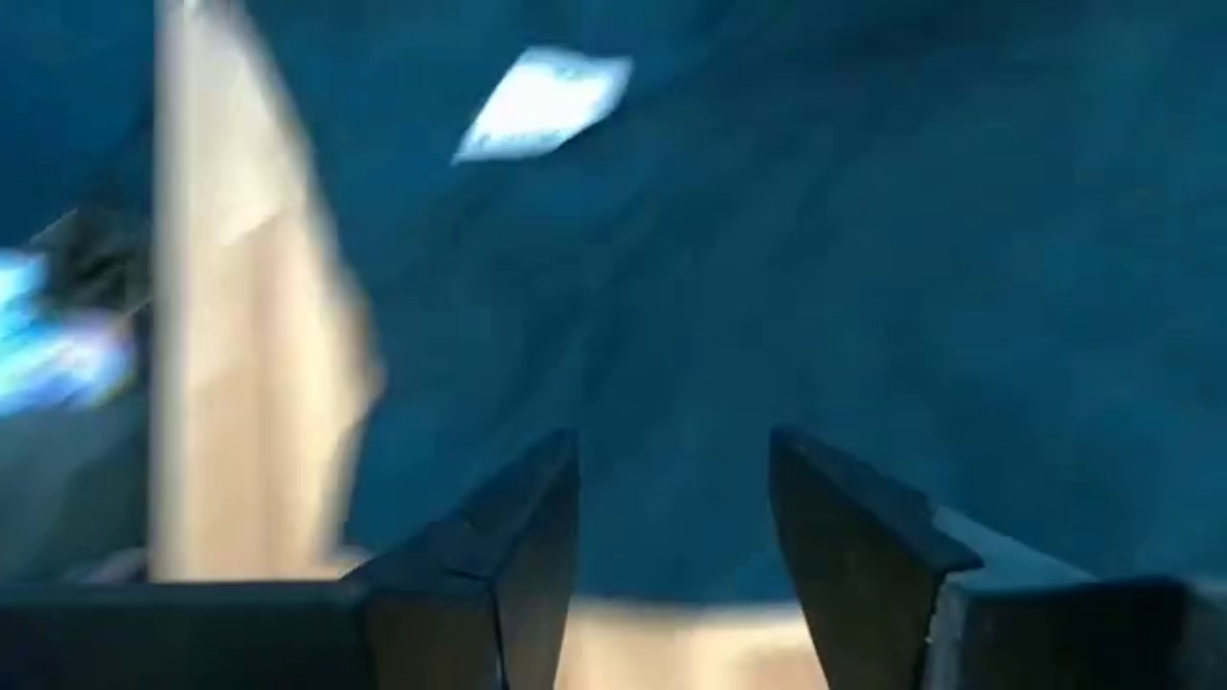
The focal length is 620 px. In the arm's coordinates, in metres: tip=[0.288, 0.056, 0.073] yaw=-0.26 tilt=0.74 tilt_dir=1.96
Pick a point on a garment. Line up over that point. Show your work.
Garment: pixel (871, 240)
Where the gripper would land: (792, 463)
Gap right in the picture ≈ 0.026 m
Gap up in the picture ≈ 0.062 m
Picture right, in the arm's axes = (cos(yaw), sin(yaw)) = (cos(-0.26), sin(-0.26)) = (0.966, -0.257)
Picture up, in the arm's axes = (-sin(yaw), cos(yaw)) = (0.257, 0.966)
Move = gap right × picture right + gap up × picture up = 0.026 × (0.966, -0.257) + 0.062 × (0.257, 0.966) = (0.041, 0.053) m
Target = tip + move = (0.288, 0.056) + (0.041, 0.053) = (0.329, 0.109) m
Length of the move = √(0.041² + 0.053²) = 0.067 m
Lined up before the move (within 0.02 m)? 0.067 ≥ 0.02, so no
